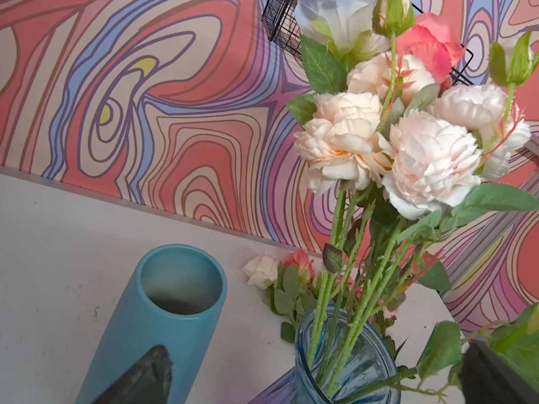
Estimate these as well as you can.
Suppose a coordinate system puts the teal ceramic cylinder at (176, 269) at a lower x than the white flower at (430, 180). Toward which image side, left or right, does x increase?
Right.
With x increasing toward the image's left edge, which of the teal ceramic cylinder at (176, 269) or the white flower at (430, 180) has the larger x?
The teal ceramic cylinder.
